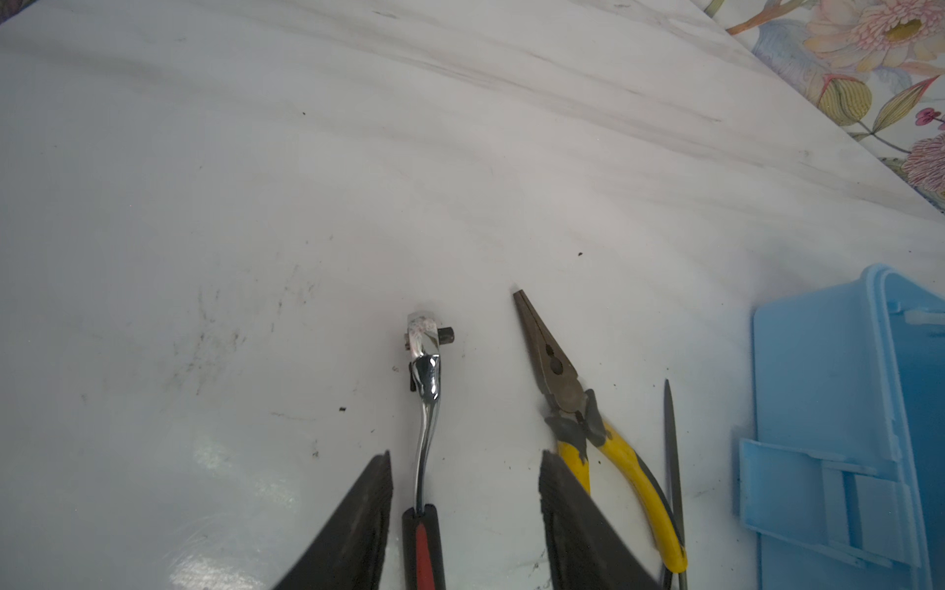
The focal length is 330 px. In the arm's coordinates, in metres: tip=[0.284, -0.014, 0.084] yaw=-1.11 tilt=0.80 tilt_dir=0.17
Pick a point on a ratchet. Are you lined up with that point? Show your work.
Ratchet: pixel (427, 389)
Going straight down, the gripper lands at: (422, 443)
Gap right in the image ≈ -0.002 m
Gap up in the image ≈ 0.023 m
Image right, in the arm's axes = (cos(yaw), sin(yaw)) = (cos(-1.11), sin(-1.11)) = (0.445, -0.896)
Image up, in the arm's axes = (-sin(yaw), cos(yaw)) = (0.896, 0.445)
Move = gap right × image right + gap up × image up = -0.002 × (0.445, -0.896) + 0.023 × (0.896, 0.445) = (0.020, 0.012) m
Target = tip + move = (0.284, -0.014) + (0.020, 0.012) = (0.304, -0.002) m
Distance to move = √(0.020² + 0.012²) = 0.023 m
Lined up (within 0.02 m)? 0.023 ≥ 0.02, so no
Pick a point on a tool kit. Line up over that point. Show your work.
Tool kit: pixel (828, 408)
Going straight down, the gripper lands at: (422, 443)
Gap right in the image ≈ 0.227 m
Gap up in the image ≈ 0.012 m
Image right, in the arm's axes = (cos(yaw), sin(yaw)) = (cos(-1.11), sin(-1.11)) = (0.445, -0.896)
Image up, in the arm's axes = (-sin(yaw), cos(yaw)) = (0.896, 0.445)
Move = gap right × image right + gap up × image up = 0.227 × (0.445, -0.896) + 0.012 × (0.896, 0.445) = (0.112, -0.198) m
Target = tip + move = (0.284, -0.014) + (0.112, -0.198) = (0.396, -0.212) m
Distance to move = √(0.112² + (-0.198)²) = 0.227 m
Already lined up (within 0.02 m)? 0.227 ≥ 0.02, so no
